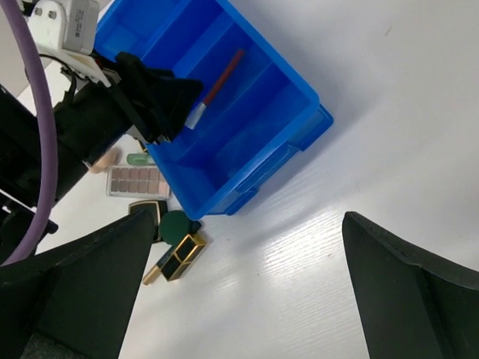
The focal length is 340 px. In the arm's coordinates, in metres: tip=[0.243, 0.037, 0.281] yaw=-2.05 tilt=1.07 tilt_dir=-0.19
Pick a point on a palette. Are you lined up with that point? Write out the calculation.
Palette: at (134, 182)
Spot straight below the gripper: (363, 219)
Error right in the picture ≈ -0.352 m
Error up in the picture ≈ 0.056 m
Picture right, in the arm's axes = (cos(yaw), sin(yaw)) = (cos(-2.05), sin(-2.05)) = (-0.461, -0.887)
Picture up, in the arm's axes = (-sin(yaw), cos(yaw)) = (0.887, -0.461)
Move = error right × picture right + error up × picture up = -0.352 × (-0.461, -0.887) + 0.056 × (0.887, -0.461) = (0.212, 0.286) m
Goal = tip + move = (0.243, 0.037) + (0.212, 0.286) = (0.455, 0.323) m
Length of the move = √(0.212² + 0.286²) = 0.356 m
Lined up (within 0.02 m)? 0.356 ≥ 0.02, so no
